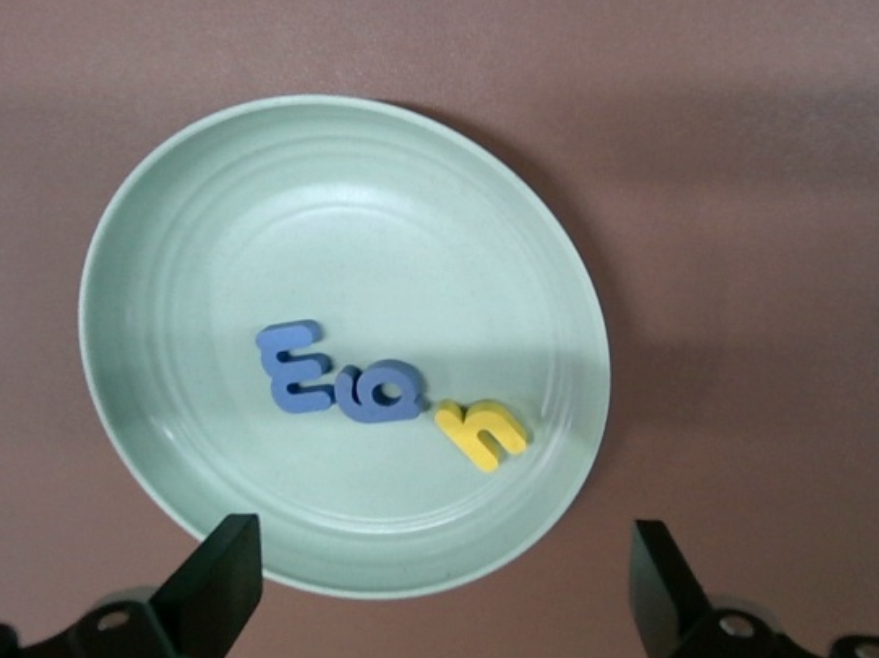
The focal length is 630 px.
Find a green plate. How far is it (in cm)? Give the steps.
Location: (190, 209)
Opposite edges: (106, 209), (584, 481)
Apparent size = √((584 - 106)² + (481 - 209)²) = 550 px
True size ≈ 19.7 cm
Distance = focal length · true size / apparent size = 630 · 19.7 / 550 = 22.6 cm
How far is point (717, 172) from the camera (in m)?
0.221
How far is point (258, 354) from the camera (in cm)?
25.7
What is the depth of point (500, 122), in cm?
22.3
